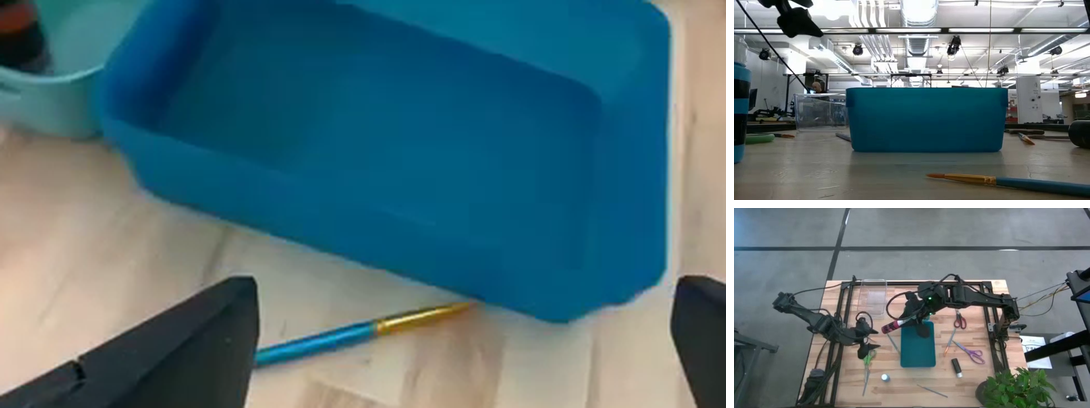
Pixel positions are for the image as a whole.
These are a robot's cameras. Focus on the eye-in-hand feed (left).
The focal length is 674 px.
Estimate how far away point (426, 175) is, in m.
0.366
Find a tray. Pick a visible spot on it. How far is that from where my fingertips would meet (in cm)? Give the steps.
Where the fingertips would meet: pixel (470, 302), depth ≈ 11.0 cm
Tray: pixel (403, 116), depth ≈ 38.4 cm
Ahead = object depth - fingertip depth = 38.4 - 11.0 = 27.4 cm
Right of the fingertips ≈ -1.3 cm
Down from the fingertips ≈ -5.8 cm
Straight-line distance = √(ahead² + right² + down²) = √(27.4² + (-1.3)² + (-5.8)²) = 28.0 cm
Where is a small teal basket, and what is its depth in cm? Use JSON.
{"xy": [94, 13], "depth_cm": 37.1}
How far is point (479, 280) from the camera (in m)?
0.307
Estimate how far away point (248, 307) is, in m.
0.102
